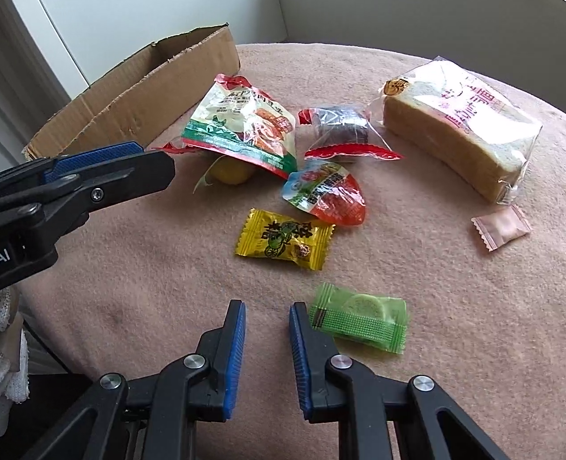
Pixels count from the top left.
more remote of pixel (x=78, y=119) and the glossy printed pouch seen at (x=246, y=126): pixel (x=78, y=119)
more remote of the green wrapped candy seen at (x=357, y=321) and the pink-clothed table seen at (x=131, y=270): pink-clothed table
depth to the yellow candy packet seen at (x=284, y=239) (m): 0.138
measured depth of pixel (x=480, y=239) (m): 0.125
spatial distance pixel (x=480, y=239) to the pink-clothed table seen at (x=131, y=270) (m): 0.211
